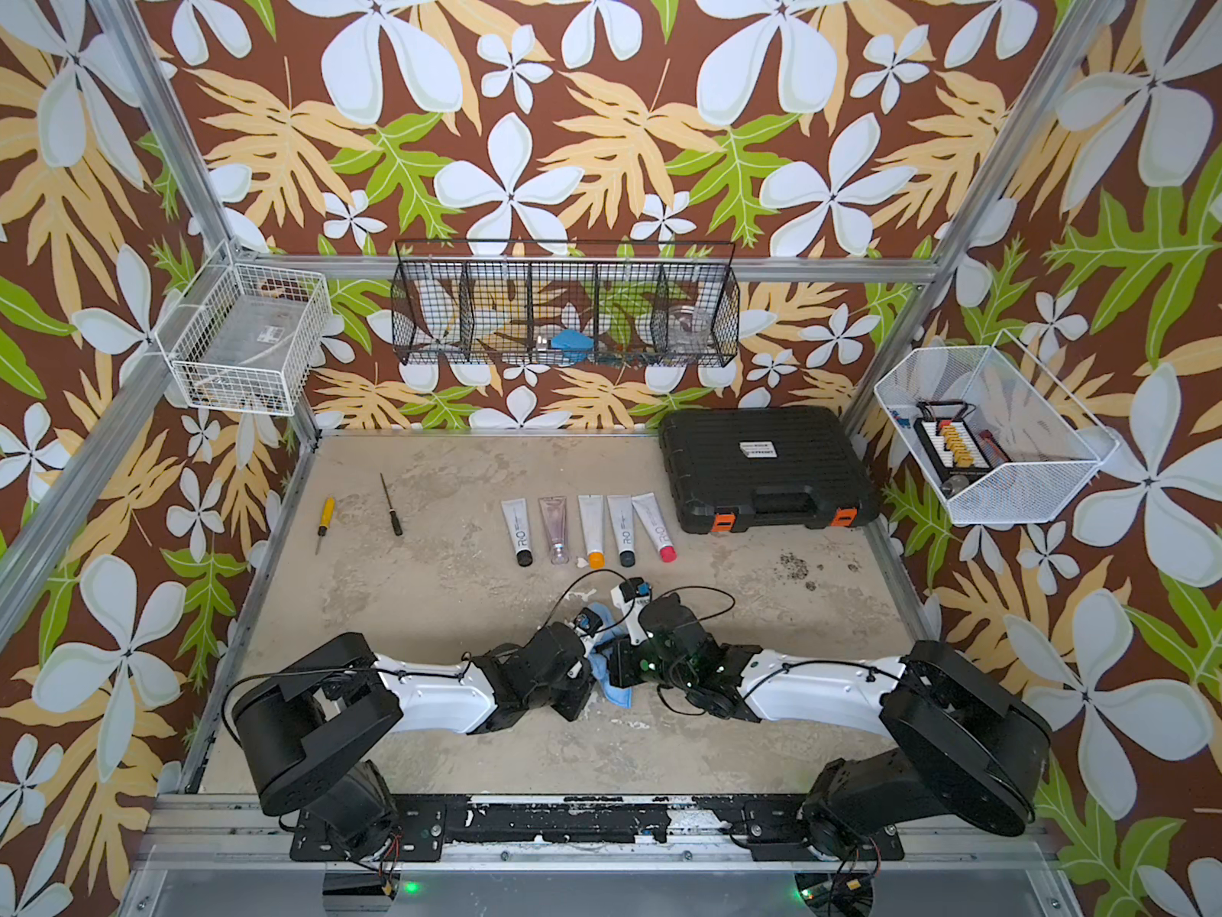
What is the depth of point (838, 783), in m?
0.65
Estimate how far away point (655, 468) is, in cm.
118.8
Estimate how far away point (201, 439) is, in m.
0.89
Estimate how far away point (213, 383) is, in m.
0.78
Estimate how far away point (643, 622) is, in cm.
70.7
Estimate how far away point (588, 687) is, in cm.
77.6
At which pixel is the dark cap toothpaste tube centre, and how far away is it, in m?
(622, 511), 1.080 m
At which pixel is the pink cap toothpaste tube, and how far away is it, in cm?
(646, 503), 110.9 cm
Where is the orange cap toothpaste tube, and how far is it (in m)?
(591, 506), 1.097 m
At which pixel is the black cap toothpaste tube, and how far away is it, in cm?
(515, 510), 109.1 cm
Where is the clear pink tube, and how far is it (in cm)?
(554, 509), 110.6 cm
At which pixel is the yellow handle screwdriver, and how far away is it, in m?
(326, 516), 1.083 m
